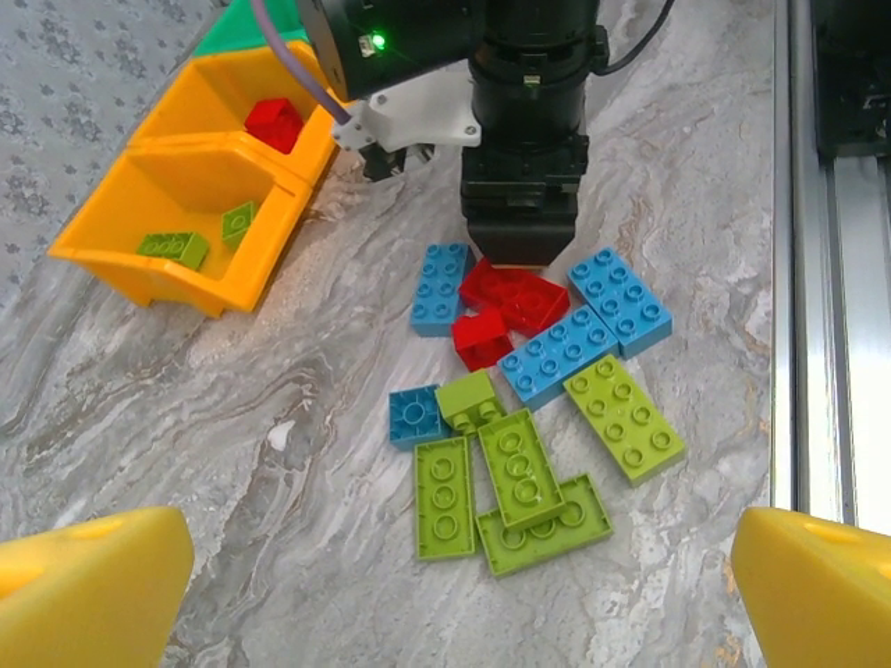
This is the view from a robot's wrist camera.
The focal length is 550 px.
The light blue brick at (437,306) has a depth from the camera of 14 inches.
Straight-line distance, the studded blue brick at (536,369) to the lime green brick at (642,441): 3 inches.
